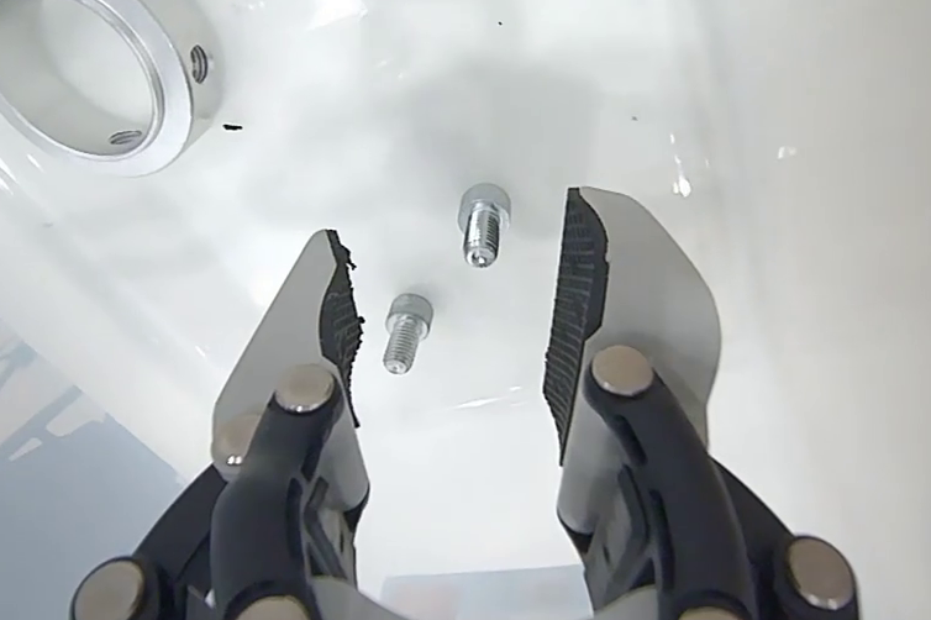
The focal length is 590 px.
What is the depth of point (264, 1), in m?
0.119
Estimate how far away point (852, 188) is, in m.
0.132
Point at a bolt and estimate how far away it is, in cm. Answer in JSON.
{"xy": [411, 313], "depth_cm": 16.5}
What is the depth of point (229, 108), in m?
0.136
